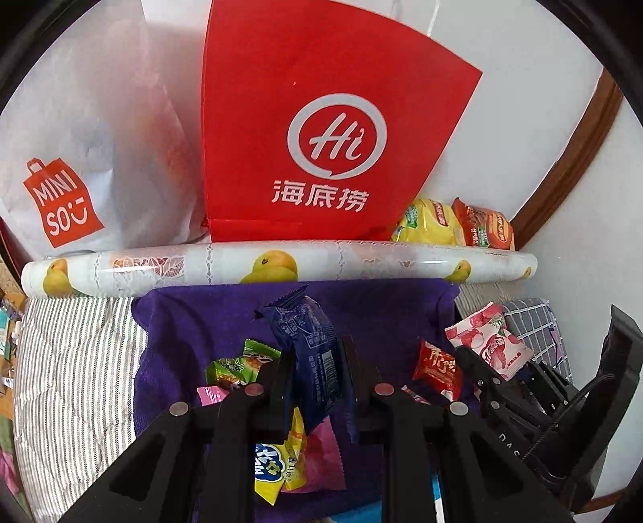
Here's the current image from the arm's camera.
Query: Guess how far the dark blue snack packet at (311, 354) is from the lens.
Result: It's about 9.2 cm away.
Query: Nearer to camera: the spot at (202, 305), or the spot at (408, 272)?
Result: The spot at (202, 305), it seems.
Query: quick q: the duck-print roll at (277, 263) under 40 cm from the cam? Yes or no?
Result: Yes
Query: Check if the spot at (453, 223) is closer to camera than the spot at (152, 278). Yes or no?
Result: No
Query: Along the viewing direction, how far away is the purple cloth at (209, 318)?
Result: It's roughly 21.2 cm from the lens.
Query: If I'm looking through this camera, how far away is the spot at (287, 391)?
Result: 7.7 cm or so.
